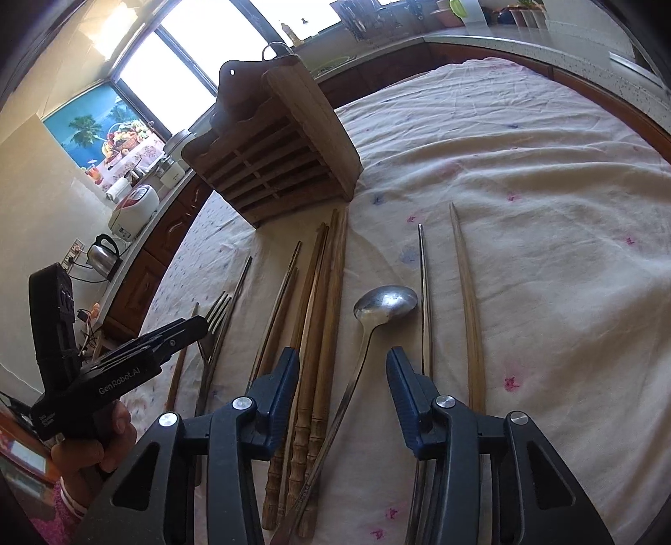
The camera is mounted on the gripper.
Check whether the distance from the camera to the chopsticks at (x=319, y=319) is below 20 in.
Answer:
yes
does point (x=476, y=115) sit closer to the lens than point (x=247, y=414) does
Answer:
no
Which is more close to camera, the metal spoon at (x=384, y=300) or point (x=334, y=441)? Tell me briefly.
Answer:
Comparing the metal spoon at (x=384, y=300) with point (x=334, y=441), the nearer to the camera is point (x=334, y=441).
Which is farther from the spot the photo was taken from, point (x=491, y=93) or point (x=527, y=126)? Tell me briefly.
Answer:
For point (x=491, y=93) versus point (x=527, y=126), the deeper object is point (x=491, y=93).
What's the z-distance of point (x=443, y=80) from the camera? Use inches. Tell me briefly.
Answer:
In this image, the depth of point (x=443, y=80) is roughly 12.3 in.
